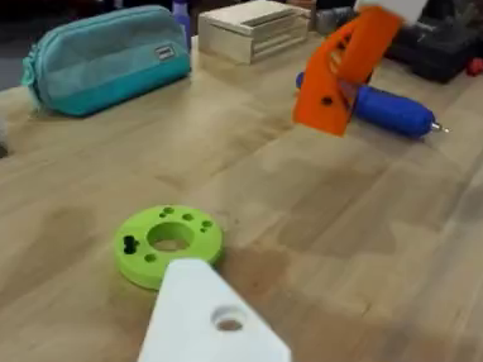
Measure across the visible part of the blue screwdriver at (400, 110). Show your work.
Real span: about 4.9 cm
Opposite edges: (394, 132), (405, 98)
Span in pixels = sqrt((405 - 394)^2 + (132 - 98)^2) = 36 px
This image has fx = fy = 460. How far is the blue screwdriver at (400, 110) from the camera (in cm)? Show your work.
Distance from the camera = focal length * real span / span in pixels = 460 * 4.9 / 36 = 62.6 cm
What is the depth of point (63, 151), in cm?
50.0
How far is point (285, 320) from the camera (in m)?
0.356
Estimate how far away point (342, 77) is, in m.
0.311
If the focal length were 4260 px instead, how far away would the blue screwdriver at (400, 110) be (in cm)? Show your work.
Distance from the camera = focal length * real span / span in pixels = 4260 * 4.9 / 36 = 579.8 cm
